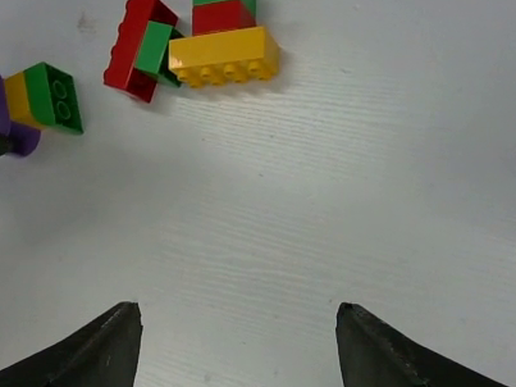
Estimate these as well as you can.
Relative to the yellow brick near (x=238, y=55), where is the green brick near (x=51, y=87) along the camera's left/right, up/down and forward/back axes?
Left 5.2 in, down 0.1 in, forward 2.2 in.

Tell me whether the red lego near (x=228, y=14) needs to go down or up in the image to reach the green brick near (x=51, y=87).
Down.

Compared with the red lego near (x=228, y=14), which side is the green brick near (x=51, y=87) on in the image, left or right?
Left.

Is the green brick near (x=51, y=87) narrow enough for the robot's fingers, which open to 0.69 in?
No.

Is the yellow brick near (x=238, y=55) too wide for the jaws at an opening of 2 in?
No.

